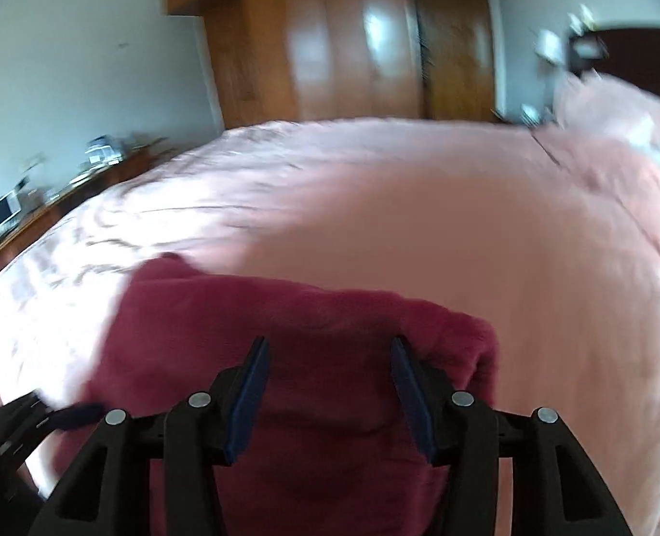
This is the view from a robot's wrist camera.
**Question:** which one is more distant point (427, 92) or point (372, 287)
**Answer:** point (427, 92)

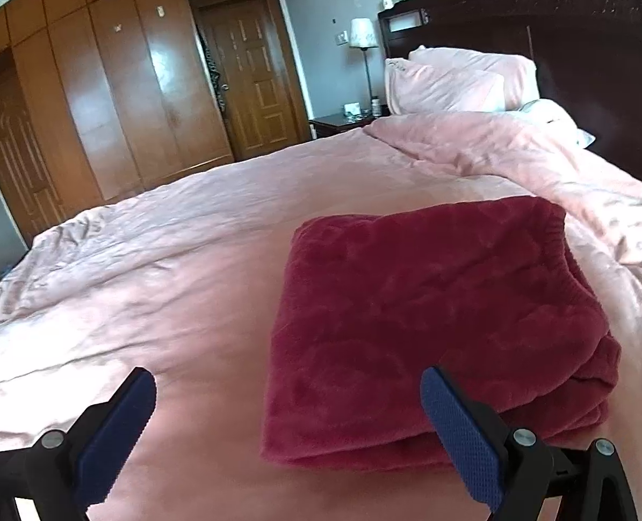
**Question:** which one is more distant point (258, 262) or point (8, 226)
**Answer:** point (8, 226)

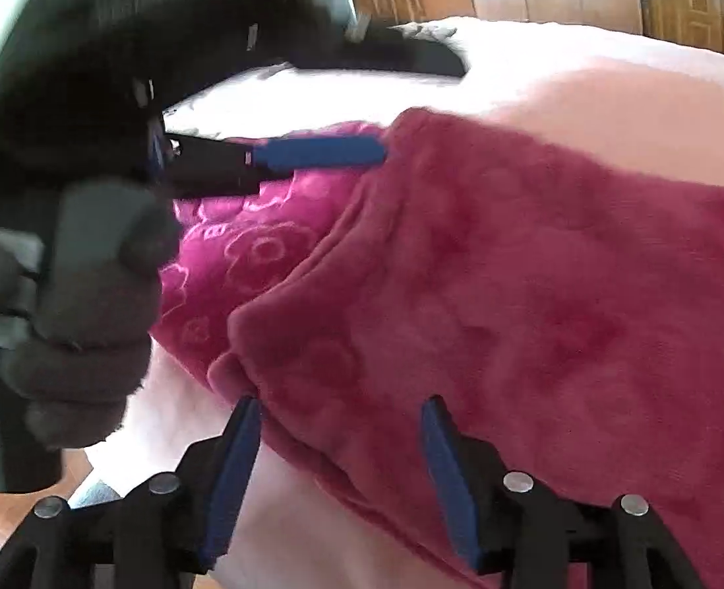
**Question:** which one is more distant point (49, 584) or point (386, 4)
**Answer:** point (386, 4)

